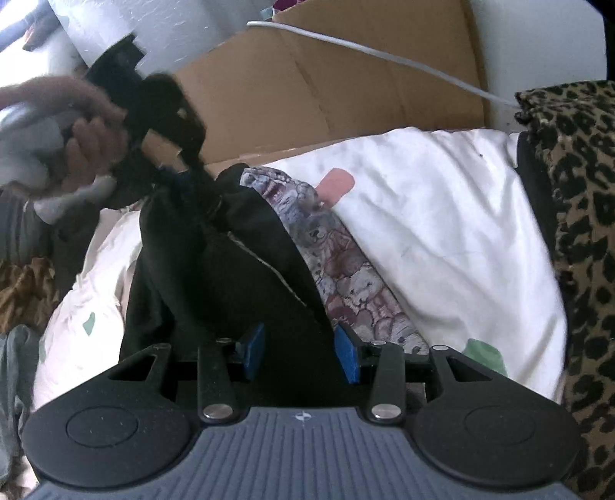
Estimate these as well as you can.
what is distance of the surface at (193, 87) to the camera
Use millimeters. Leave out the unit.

431

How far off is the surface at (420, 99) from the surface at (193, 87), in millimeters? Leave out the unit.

401

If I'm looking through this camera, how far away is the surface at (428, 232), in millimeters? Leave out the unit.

233

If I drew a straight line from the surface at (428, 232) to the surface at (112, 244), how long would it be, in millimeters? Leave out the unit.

579

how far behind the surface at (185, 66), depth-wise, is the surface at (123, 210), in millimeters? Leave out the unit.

168

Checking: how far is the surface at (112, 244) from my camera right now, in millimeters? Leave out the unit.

494

